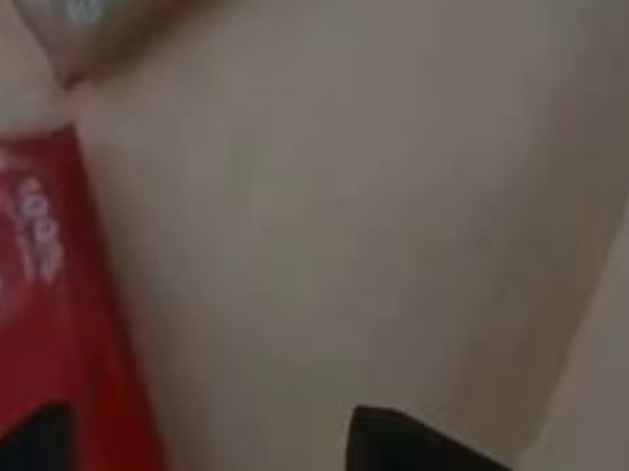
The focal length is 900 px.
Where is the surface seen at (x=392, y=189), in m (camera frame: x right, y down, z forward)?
(0.012, -0.007, 0.155)

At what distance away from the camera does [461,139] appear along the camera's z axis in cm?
15.4

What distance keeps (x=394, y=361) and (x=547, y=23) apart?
0.193ft

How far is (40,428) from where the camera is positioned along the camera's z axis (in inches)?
3.60

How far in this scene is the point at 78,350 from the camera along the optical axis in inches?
5.58

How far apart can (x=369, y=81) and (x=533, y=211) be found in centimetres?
3.4

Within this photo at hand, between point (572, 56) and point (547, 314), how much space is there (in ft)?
0.13

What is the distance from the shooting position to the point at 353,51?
0.16 metres

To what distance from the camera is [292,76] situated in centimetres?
15.7

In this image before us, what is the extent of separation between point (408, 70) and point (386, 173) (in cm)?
1.7

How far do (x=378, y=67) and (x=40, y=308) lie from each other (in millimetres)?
69

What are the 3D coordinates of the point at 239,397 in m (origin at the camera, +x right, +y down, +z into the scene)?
(-0.013, 0.028, 0.157)

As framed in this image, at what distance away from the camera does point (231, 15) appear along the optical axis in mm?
159

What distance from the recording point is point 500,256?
15.2 cm

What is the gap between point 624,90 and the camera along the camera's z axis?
0.496ft

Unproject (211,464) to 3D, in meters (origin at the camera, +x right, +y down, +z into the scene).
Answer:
(-0.018, 0.041, 0.157)

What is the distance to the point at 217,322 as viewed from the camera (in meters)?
0.16

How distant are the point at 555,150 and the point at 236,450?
0.07 metres
